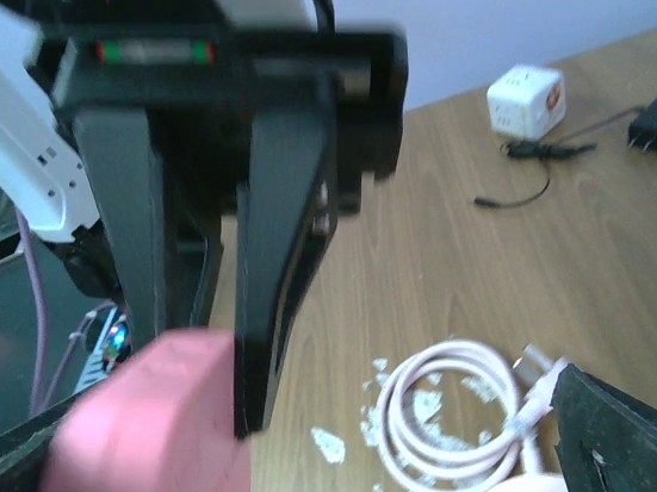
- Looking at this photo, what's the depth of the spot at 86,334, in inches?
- 21.5 inches
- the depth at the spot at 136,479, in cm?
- 6.8 centimeters
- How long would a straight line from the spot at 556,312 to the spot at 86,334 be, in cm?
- 49.7 centimeters
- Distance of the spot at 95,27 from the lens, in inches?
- 4.6 inches
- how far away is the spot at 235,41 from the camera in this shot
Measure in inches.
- 4.7 inches
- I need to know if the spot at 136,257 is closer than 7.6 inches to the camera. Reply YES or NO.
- YES
